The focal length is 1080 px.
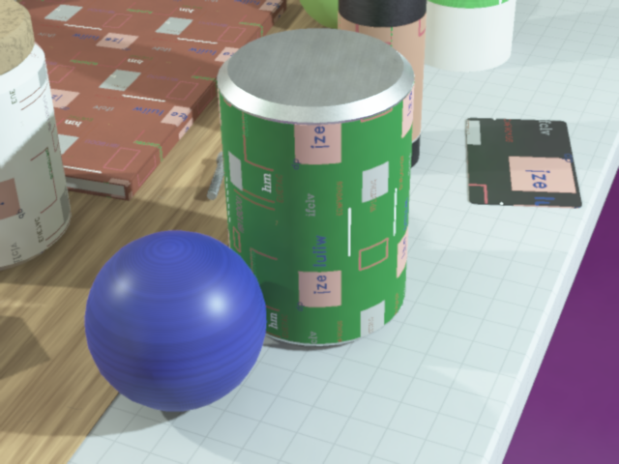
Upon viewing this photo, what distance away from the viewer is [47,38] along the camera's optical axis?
2.187 feet

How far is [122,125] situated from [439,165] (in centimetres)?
16.9

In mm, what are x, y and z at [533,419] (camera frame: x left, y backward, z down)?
(-311, -1502, 260)

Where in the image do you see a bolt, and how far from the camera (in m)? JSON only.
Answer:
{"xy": [217, 178], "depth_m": 0.535}

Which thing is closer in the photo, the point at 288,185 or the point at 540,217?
the point at 288,185

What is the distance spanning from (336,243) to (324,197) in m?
0.021

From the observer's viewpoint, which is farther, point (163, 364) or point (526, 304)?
point (526, 304)

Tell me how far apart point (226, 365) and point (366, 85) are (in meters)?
0.112

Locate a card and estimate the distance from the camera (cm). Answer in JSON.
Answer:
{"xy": [521, 163], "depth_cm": 55.3}

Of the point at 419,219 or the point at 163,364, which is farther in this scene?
the point at 419,219

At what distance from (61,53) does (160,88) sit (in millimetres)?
80

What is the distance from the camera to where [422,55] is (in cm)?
52.2

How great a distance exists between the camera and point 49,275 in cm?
48.1

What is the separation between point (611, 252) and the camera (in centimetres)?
181.9

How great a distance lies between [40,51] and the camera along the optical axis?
467 millimetres

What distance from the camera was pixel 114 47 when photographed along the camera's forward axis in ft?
2.144

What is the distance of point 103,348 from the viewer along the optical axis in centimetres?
37.9

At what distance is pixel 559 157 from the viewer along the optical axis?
55.8 cm

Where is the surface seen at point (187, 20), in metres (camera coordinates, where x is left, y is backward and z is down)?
(0.077, -0.685, -0.134)
